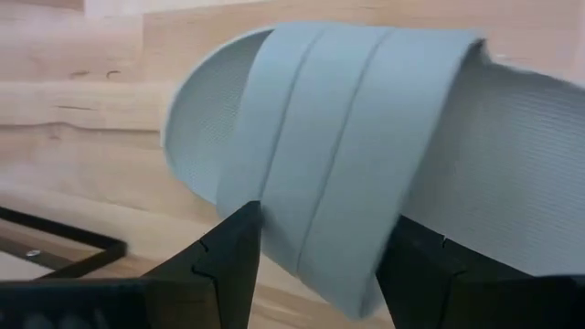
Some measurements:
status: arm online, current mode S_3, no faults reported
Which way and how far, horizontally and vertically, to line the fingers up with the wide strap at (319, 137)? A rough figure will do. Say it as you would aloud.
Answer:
Left: two millimetres, up: thirty millimetres
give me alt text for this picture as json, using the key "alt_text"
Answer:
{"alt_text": "a pale grey-blue slipper on a light wooden surface, with a dark gripper reaching in from the bottom"}
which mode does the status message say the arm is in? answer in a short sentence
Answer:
the arm is in mode S_3.
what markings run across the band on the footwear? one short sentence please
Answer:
two darker grooved lines run across it.
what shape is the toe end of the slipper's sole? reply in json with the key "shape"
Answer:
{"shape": "rounded"}
